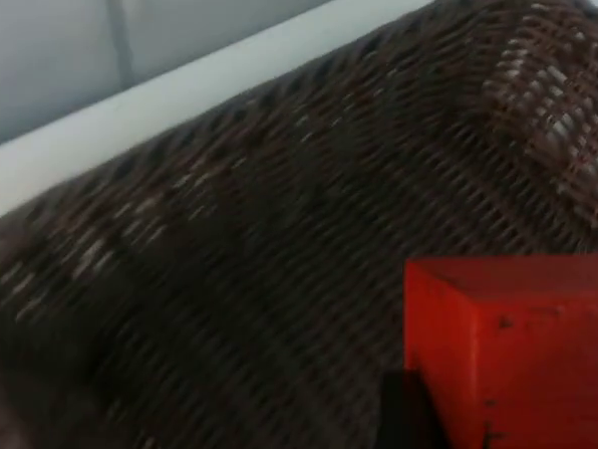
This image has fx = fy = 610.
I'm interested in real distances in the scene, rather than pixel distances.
[INFO] distance from point (289,196) to point (173,431): 105 mm
[INFO] depth at point (21,67): 293 mm
[INFO] distance from point (338,436) to point (478,173): 140 mm
